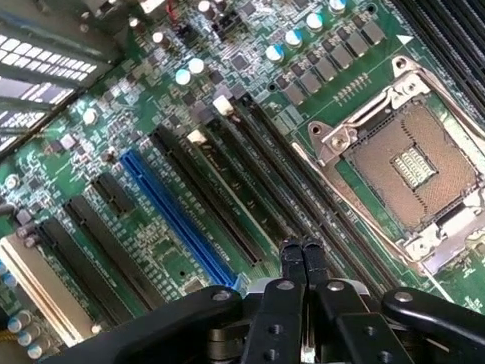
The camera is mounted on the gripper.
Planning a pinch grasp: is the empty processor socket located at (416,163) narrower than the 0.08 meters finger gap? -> Yes.
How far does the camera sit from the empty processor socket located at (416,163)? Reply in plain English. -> It's about 0.208 meters away.
